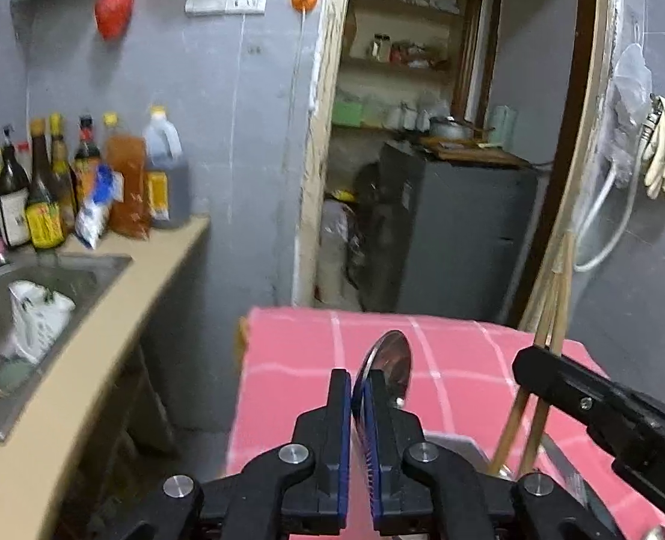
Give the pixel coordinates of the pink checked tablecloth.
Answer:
(301,367)

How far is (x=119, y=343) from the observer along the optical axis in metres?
0.400

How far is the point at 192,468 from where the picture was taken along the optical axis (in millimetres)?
983

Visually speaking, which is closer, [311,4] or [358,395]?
[358,395]

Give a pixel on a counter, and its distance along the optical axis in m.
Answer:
(121, 325), 0.430 m

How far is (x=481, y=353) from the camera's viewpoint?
0.435m

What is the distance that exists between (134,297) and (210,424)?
0.768 meters

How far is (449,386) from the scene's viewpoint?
37.4 centimetres

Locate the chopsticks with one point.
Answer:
[554,301]

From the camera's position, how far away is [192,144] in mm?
734

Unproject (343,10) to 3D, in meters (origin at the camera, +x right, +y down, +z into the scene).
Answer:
(0.013, -0.553, 0.645)

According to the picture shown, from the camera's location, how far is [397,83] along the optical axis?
1.896 metres

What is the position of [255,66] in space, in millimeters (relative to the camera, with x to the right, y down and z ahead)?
(-165, -421, 672)

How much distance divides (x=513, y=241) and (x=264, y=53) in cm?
110.0

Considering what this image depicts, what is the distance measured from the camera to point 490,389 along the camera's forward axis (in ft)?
1.253

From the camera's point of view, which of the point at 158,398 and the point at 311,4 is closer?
the point at 311,4

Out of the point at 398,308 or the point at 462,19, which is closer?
the point at 398,308

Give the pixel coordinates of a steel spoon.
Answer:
(385, 364)

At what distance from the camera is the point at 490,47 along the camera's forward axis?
1556mm

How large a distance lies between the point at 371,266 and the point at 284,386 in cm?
141.6

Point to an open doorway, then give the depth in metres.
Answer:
[457,109], 1.821 metres

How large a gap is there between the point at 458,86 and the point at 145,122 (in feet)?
5.551
